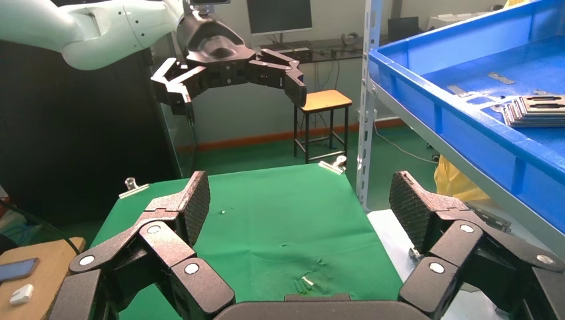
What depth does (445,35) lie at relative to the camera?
1.668 feet
